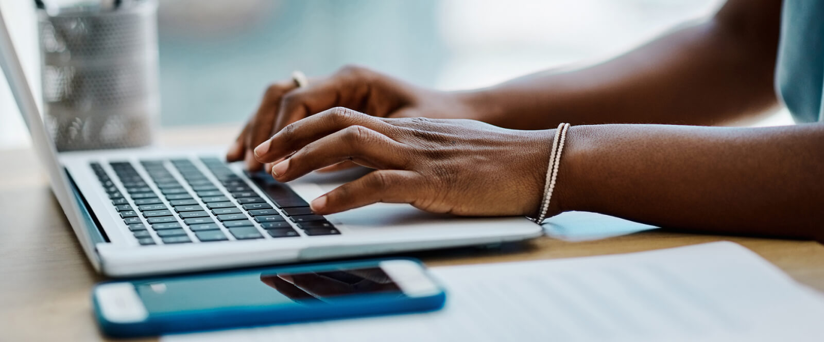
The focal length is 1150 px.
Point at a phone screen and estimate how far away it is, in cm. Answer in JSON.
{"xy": [263, 289], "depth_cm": 46.1}
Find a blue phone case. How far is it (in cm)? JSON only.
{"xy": [272, 312], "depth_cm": 44.3}
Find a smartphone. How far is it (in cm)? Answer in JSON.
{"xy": [263, 296], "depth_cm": 45.4}
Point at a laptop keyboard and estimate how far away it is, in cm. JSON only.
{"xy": [206, 204], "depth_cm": 58.2}
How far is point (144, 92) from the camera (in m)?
0.827
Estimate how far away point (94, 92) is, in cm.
79.3
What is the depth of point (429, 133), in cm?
59.4
